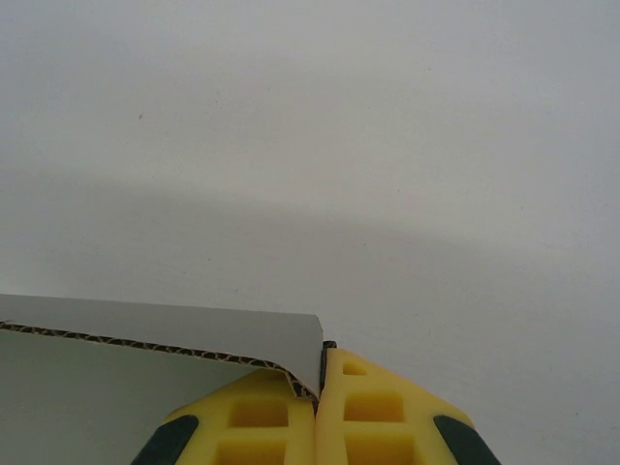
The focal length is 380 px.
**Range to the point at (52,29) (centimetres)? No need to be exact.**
33 cm.

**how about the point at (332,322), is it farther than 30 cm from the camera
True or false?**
False.

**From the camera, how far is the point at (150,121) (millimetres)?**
273 mm.

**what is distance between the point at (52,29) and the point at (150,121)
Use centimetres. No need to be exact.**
15 cm.

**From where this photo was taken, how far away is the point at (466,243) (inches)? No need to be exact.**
8 in.

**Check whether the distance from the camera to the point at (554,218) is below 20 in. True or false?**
True.

